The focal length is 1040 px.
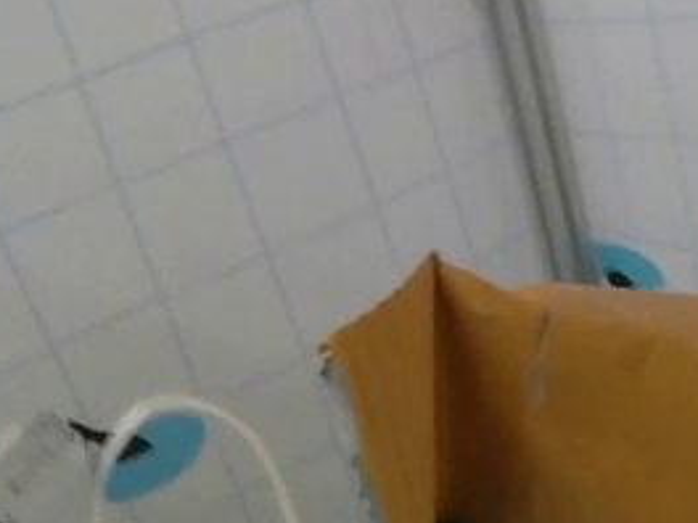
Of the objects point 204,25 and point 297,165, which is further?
point 297,165

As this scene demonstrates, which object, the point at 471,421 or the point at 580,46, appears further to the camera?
the point at 580,46

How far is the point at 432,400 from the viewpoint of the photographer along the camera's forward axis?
9.0 cm

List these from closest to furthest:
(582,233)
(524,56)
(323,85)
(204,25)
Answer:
1. (204,25)
2. (323,85)
3. (524,56)
4. (582,233)

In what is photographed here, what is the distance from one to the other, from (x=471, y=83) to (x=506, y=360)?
28.27 inches

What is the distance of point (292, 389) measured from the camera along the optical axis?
76.6 cm

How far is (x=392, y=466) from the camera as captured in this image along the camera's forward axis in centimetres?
8.2

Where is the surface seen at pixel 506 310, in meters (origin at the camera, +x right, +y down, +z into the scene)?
(0.015, 0.005, 0.098)

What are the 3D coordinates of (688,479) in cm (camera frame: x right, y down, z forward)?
(3.5, 2.2, 10.5)

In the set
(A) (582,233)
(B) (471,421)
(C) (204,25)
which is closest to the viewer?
(B) (471,421)

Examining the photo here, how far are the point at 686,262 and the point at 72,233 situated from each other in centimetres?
43.9

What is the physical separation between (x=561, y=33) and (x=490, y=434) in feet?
2.33

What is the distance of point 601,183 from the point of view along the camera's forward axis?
80.8cm

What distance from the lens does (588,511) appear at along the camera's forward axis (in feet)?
0.34

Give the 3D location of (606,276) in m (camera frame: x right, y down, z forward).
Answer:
(0.215, 0.012, 0.853)

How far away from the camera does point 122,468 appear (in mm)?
710

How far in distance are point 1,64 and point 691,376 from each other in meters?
0.59

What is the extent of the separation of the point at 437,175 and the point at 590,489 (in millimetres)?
700

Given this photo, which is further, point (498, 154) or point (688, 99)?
point (498, 154)

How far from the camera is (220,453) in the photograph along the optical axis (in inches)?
29.36

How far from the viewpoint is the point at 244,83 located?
702 millimetres

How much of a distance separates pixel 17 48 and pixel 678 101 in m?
0.43

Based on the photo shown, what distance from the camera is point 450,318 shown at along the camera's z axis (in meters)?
0.10
